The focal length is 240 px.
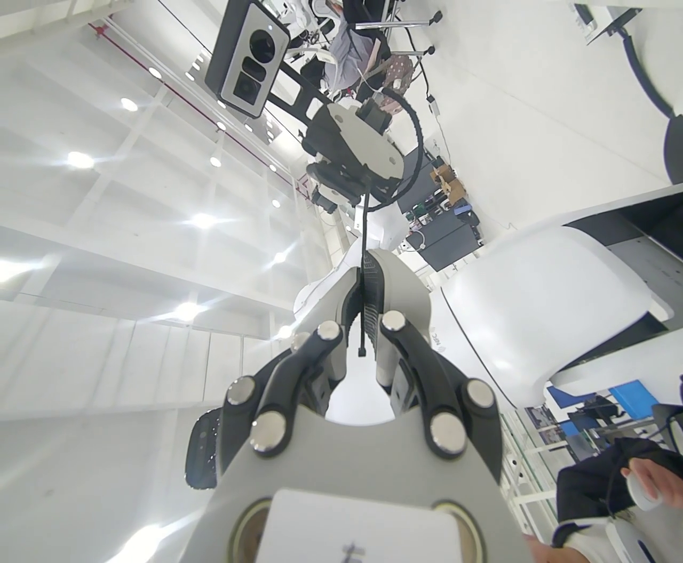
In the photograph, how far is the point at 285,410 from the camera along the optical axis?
61mm

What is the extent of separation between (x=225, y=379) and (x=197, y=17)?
730.9 cm

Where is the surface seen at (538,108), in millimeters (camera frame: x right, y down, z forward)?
(1033, -909, 1398)

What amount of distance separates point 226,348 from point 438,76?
5155 mm

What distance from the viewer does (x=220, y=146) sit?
624.7 centimetres

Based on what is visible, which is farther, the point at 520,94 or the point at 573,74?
the point at 520,94

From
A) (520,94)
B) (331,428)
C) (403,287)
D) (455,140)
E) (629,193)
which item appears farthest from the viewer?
(455,140)

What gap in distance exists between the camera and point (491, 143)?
2.174 m

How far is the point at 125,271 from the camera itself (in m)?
3.674

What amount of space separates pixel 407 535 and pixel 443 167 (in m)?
4.671

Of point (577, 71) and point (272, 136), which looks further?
point (272, 136)

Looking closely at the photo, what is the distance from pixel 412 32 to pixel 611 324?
3036 millimetres

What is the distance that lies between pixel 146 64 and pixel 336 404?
8.448m

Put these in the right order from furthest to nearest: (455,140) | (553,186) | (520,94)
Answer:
(455,140) → (553,186) → (520,94)

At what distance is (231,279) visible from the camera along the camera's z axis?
15.635 feet

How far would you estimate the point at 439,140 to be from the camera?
361.9cm

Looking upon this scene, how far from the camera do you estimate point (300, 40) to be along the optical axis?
2229mm

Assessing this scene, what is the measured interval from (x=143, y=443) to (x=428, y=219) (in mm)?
5557

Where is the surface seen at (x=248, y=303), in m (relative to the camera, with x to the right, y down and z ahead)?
(-2.313, 0.818, 4.830)

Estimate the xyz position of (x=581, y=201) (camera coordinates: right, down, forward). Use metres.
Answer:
(1.414, -0.396, 1.536)

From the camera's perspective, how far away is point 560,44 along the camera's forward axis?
1.043m

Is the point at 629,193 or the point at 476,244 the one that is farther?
the point at 476,244

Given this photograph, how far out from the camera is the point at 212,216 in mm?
5030
